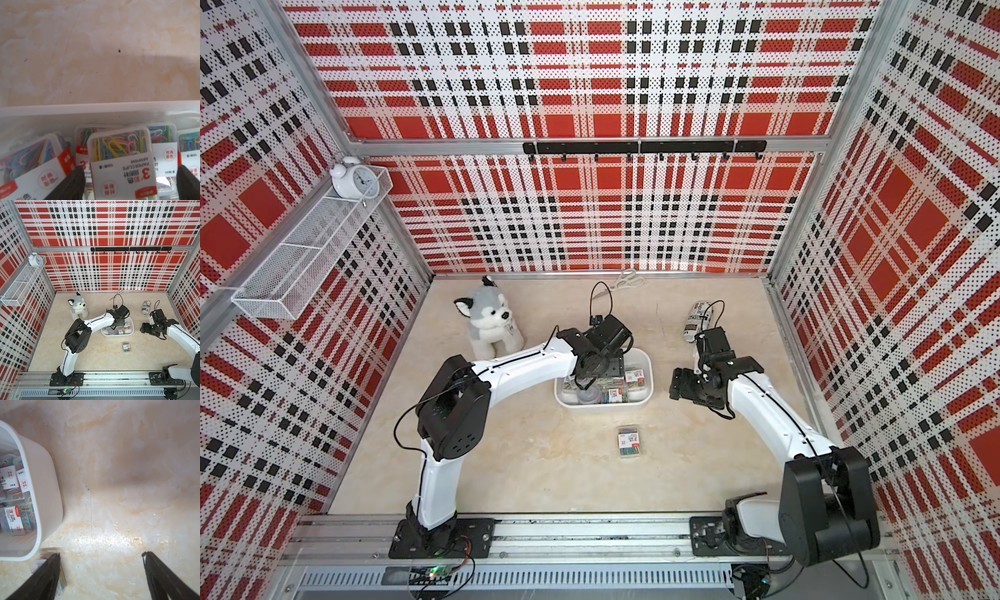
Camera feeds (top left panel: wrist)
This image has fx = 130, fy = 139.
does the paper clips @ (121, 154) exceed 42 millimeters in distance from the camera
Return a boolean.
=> true
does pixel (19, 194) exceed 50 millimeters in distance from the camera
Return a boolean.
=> true
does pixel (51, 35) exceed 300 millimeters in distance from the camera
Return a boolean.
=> false
